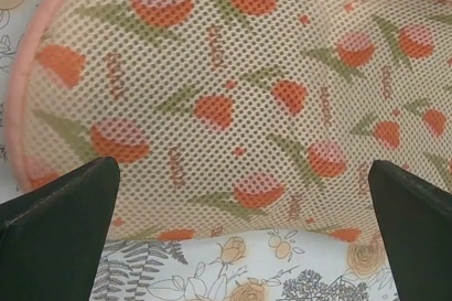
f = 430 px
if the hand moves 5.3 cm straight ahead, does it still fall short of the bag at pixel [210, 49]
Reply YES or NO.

YES

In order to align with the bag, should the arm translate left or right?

The answer is left.

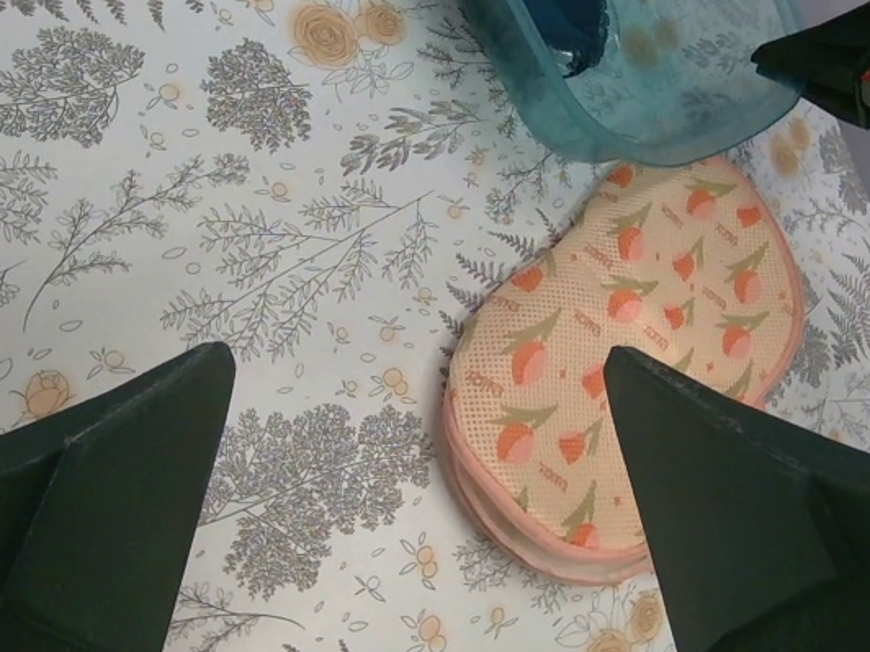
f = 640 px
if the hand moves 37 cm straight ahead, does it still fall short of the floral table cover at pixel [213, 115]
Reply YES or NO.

NO

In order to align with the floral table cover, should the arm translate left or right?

The answer is left.

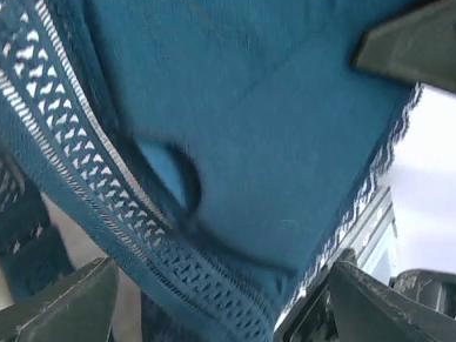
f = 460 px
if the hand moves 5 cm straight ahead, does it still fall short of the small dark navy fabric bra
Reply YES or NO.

NO

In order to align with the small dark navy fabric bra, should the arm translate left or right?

The answer is left.

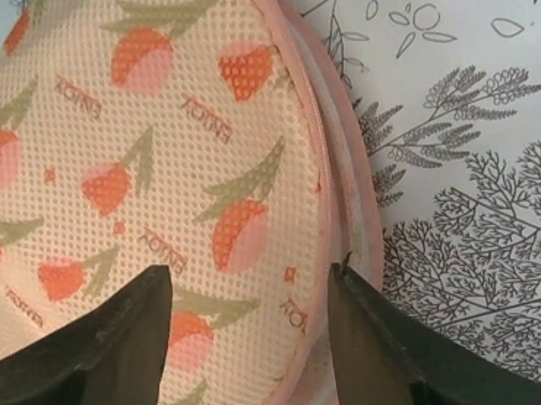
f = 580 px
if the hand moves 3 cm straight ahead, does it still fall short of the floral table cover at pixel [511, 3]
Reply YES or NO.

YES

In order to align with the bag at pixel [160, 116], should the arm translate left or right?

The answer is left.

